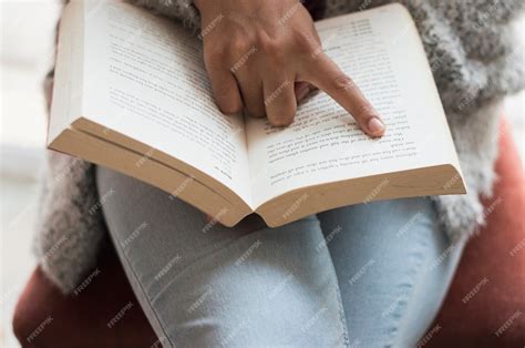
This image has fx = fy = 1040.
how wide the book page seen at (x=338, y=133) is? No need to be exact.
0.15 m

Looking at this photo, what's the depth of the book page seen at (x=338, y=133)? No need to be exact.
0.68 m

